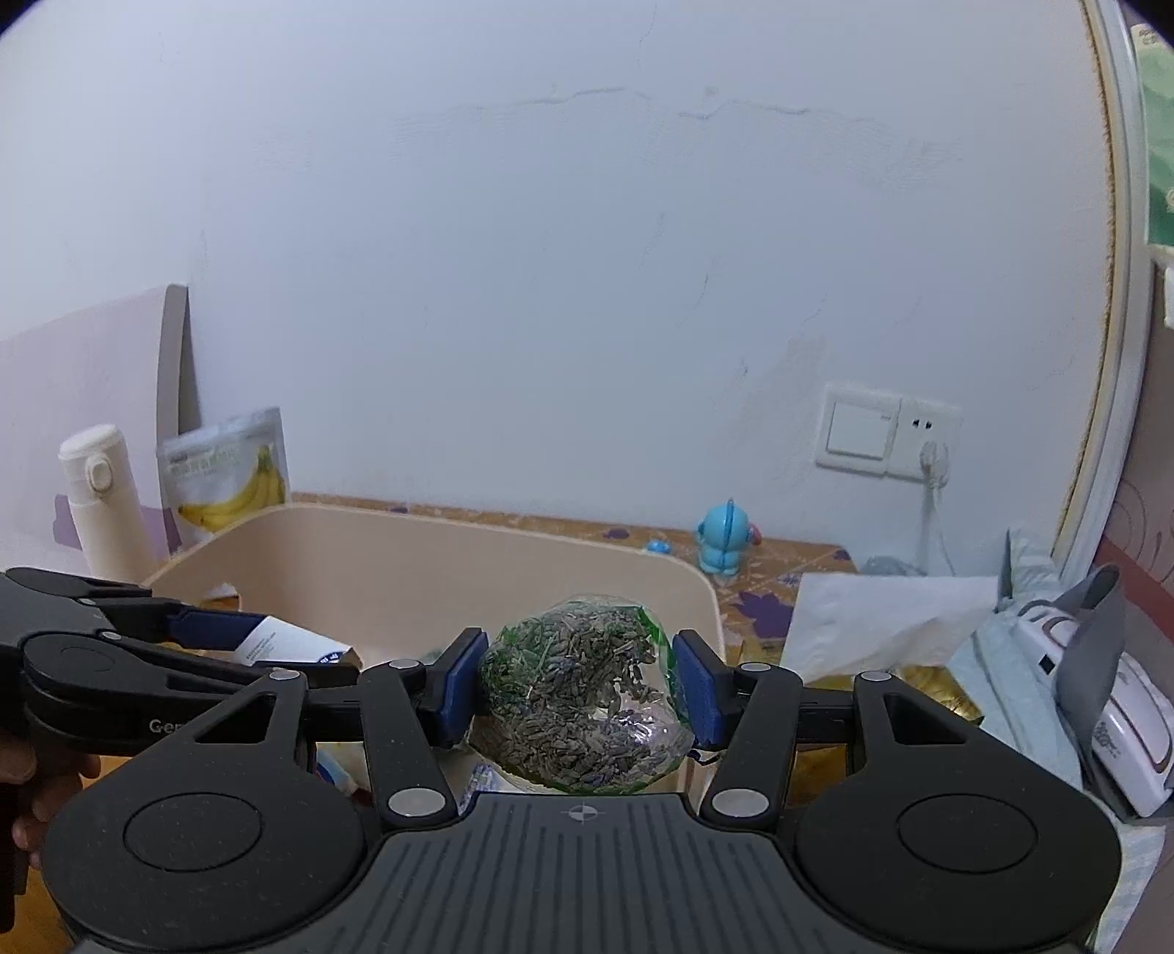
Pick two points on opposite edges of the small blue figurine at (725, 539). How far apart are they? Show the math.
Actual span ≈ 5.1 cm
Edges: (696, 528), (747, 548)
Apparent span = sqrt((747 - 696)^2 + (548 - 528)^2) = 55 px
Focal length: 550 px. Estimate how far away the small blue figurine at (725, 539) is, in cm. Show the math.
Distance = focal length * actual span / apparent span = 550 * 5.1 / 55 = 51.0 cm
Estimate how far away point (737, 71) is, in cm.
38.7
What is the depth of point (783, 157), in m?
0.421
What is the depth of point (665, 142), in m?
0.433
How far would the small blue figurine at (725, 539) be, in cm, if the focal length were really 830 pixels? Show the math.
Distance = focal length * actual span / apparent span = 830 * 5.1 / 55 = 77.0 cm
